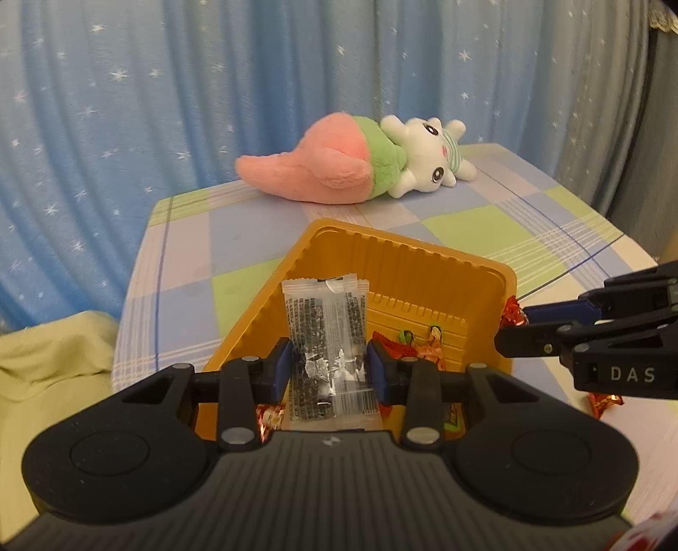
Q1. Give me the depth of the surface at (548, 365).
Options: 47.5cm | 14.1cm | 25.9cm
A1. 25.9cm

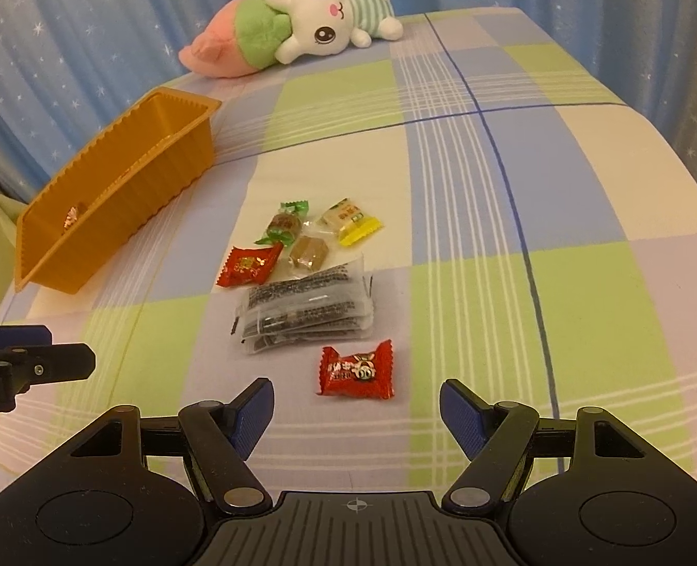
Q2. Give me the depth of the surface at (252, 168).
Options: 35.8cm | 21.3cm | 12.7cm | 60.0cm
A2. 35.8cm

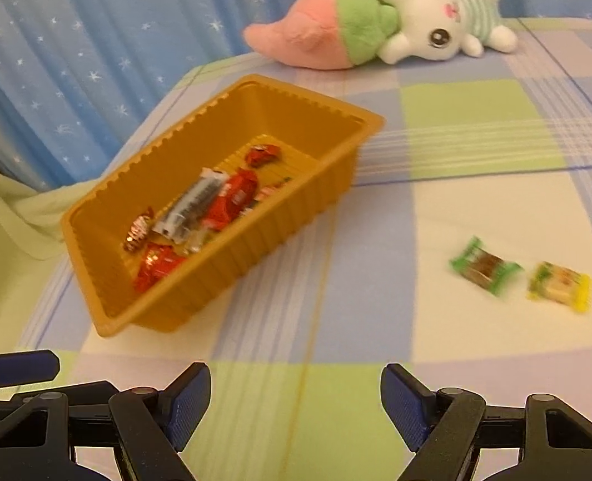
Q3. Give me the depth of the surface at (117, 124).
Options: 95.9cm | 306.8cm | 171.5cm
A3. 95.9cm

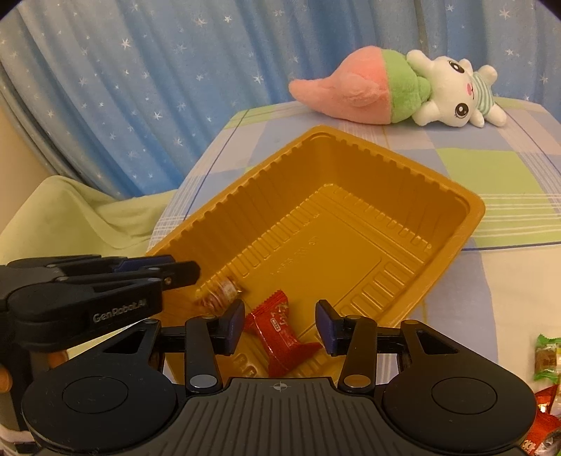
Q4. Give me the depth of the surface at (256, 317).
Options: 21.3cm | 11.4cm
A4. 21.3cm

